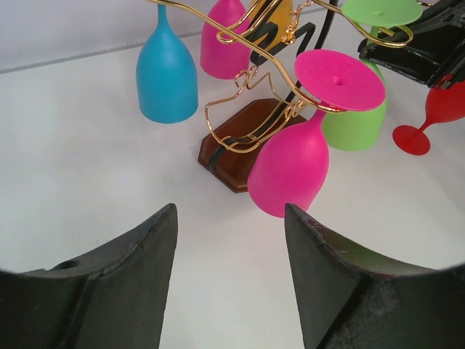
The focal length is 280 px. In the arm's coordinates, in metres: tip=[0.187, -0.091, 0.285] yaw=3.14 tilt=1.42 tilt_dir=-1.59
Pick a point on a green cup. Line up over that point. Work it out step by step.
Green cup: at (351, 131)
Going straight down, the gripper lands at: (219, 293)
Offset right in the image ~ 0.163 m
Offset up in the image ~ 0.173 m
Image right, in the arm's axes = (cos(yaw), sin(yaw)) = (cos(3.14), sin(3.14)) = (-1.000, 0.002)
Image up, in the arm's axes = (-sin(yaw), cos(yaw)) = (-0.002, -1.000)
Move = offset right * image right + offset up * image up = 0.163 * (-1.000, 0.002) + 0.173 * (-0.002, -1.000) = (-0.163, -0.173) m
Goal = tip + move = (0.187, -0.091) + (-0.163, -0.173) = (0.024, -0.264) m
Length of the move = sqrt((-0.163)**2 + (-0.173)**2) = 0.238 m
Lined up before moving (within 0.02 m)? 0.238 >= 0.02, so no
